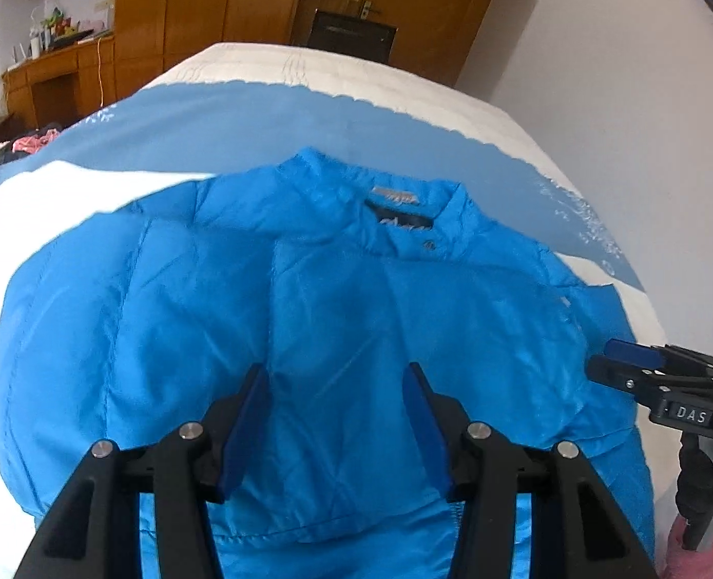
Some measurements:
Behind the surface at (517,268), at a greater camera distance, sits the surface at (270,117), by 8.2 cm.
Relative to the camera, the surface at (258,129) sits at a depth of 32.3 cm.
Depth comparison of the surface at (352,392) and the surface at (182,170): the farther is the surface at (182,170).
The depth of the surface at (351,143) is 35.1 cm.
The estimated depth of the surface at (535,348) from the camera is 18.0 cm.
